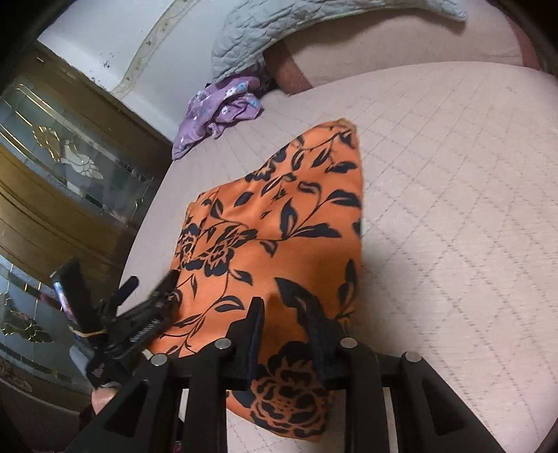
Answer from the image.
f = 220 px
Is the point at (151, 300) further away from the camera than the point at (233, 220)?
Nope
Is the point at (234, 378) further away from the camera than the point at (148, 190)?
Nope
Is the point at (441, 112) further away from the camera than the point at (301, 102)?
Nope
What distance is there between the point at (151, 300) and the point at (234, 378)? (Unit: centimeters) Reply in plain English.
A straight line from the point at (151, 300) to the point at (234, 378) would be 15.9 centimeters long.
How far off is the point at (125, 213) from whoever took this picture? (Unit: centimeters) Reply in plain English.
The point at (125, 213) sits 87.0 centimeters from the camera.
